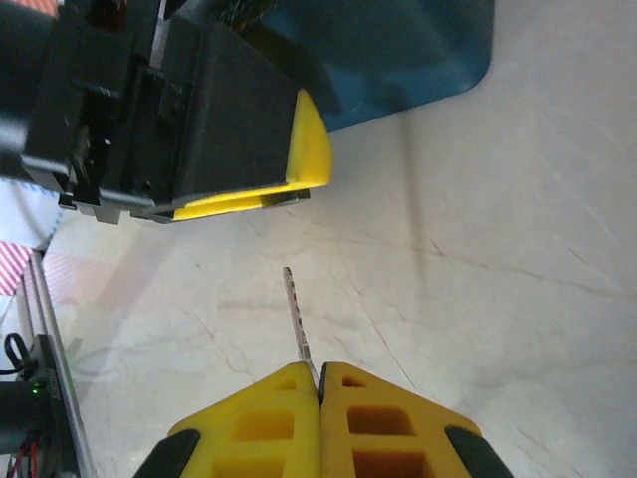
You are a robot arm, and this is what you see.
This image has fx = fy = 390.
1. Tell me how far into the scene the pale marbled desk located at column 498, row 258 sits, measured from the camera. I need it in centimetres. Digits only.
13.7
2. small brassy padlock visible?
No
